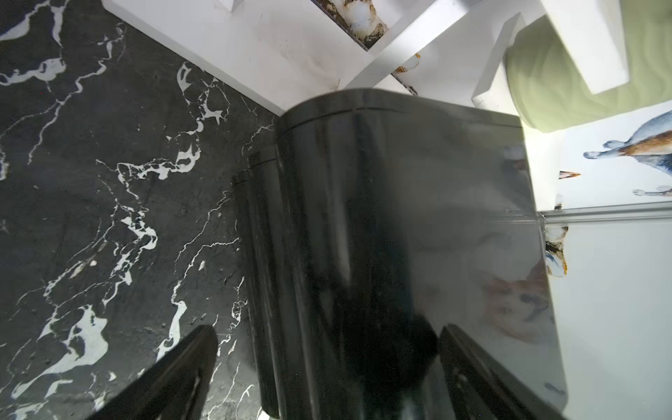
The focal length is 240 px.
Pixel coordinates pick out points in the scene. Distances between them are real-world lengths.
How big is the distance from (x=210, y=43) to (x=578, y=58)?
284 millimetres

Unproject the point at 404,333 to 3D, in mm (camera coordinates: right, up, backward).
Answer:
(29, -45, -89)

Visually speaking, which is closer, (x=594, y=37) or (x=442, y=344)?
(x=442, y=344)

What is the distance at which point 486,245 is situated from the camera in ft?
0.405

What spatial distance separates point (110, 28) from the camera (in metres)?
0.200

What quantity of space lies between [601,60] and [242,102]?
278 millimetres

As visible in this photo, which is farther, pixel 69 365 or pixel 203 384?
pixel 69 365

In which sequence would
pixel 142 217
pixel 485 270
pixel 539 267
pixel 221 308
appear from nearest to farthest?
1. pixel 485 270
2. pixel 539 267
3. pixel 142 217
4. pixel 221 308

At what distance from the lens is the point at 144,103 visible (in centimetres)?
20.6

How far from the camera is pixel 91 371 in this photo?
0.173m

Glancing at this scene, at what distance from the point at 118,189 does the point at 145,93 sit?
0.082 meters

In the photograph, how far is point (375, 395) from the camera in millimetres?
85

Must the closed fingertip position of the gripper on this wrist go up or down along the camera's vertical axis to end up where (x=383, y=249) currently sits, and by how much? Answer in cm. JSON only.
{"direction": "up", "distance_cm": 3.5}

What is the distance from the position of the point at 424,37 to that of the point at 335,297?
223 mm

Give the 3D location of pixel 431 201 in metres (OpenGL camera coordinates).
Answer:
(0.046, 0.002, -0.105)

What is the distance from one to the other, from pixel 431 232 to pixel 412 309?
3.2cm

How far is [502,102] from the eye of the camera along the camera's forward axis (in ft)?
0.707

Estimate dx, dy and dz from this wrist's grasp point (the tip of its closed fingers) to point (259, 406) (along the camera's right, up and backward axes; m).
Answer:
(-0.067, -0.133, -0.133)

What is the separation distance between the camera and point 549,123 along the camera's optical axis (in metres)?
0.219

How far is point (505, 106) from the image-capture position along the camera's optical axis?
0.217m

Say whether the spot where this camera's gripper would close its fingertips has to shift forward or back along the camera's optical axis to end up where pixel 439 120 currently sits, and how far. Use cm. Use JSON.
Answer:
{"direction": "forward", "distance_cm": 1.8}

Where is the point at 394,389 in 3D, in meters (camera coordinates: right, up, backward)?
(0.024, -0.063, -0.085)

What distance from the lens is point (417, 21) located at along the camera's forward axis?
0.196m

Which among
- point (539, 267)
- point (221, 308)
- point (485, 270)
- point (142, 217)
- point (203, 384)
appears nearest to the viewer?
point (203, 384)

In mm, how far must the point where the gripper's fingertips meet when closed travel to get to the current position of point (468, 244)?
79

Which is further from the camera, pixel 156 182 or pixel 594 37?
pixel 156 182

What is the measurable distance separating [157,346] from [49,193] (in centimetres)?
13.5
